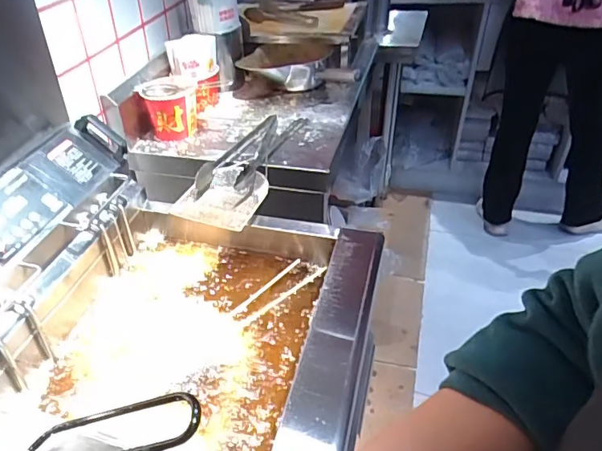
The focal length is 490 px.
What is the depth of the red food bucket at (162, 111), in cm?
113.0
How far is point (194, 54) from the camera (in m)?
1.155
